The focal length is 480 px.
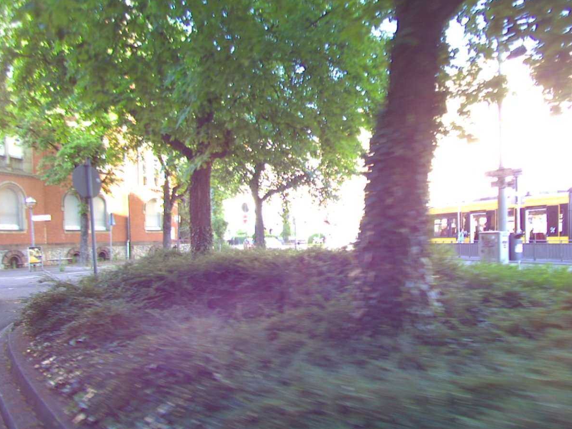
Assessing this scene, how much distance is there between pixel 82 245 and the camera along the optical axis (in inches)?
1148

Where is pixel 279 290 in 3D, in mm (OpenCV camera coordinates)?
(-67, 938, 6067)

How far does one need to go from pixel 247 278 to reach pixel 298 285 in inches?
57.4

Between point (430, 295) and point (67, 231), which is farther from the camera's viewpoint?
point (67, 231)

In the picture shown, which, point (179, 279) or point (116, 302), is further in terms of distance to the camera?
point (179, 279)

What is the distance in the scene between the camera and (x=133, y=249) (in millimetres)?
36242

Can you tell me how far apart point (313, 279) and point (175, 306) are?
1.94m

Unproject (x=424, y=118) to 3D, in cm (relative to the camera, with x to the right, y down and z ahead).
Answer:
(126, -84, 425)

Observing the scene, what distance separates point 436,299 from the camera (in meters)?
4.32

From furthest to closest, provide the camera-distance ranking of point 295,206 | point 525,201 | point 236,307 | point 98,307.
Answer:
1. point 295,206
2. point 525,201
3. point 236,307
4. point 98,307

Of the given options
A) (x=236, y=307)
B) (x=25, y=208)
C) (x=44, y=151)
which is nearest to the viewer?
(x=236, y=307)

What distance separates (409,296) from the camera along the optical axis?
4.18m

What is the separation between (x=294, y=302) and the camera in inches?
232

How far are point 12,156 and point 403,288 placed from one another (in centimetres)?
3010

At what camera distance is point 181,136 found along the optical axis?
1064 centimetres

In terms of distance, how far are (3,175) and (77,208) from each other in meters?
5.68

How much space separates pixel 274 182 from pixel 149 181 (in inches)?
706

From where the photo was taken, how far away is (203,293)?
23.0 feet

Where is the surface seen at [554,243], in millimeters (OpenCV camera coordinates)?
(13287, 1364, 22366)

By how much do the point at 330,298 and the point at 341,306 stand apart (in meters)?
0.19

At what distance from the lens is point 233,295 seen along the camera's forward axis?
7703mm

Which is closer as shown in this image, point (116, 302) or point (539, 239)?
point (116, 302)

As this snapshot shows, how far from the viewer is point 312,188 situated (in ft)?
79.1
